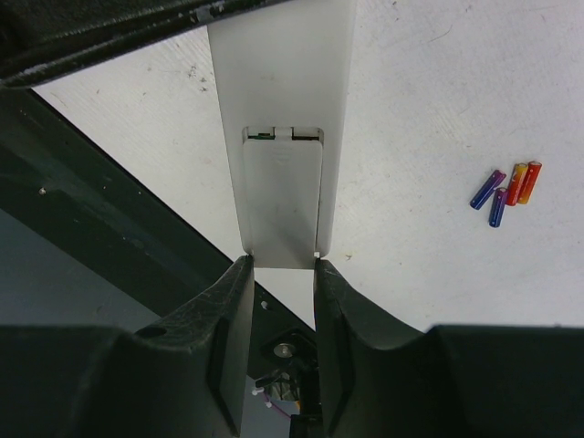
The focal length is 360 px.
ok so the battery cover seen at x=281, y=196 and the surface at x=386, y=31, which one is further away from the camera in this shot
The surface at x=386, y=31, I'd say.
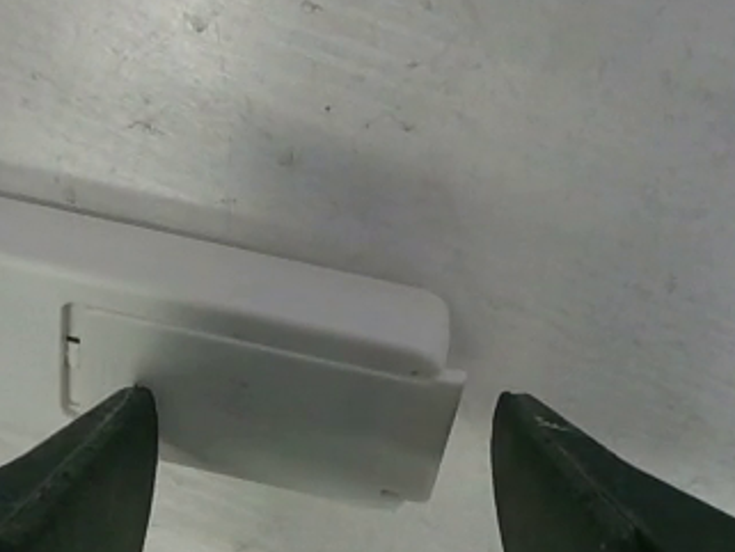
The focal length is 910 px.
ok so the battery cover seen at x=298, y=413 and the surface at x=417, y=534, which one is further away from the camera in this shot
The surface at x=417, y=534, I'd say.
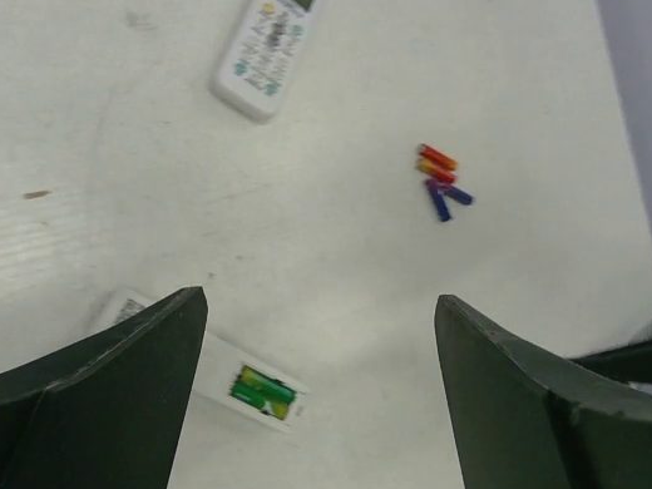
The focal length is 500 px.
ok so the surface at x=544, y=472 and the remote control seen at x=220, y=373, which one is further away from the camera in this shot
The remote control seen at x=220, y=373, I'd say.
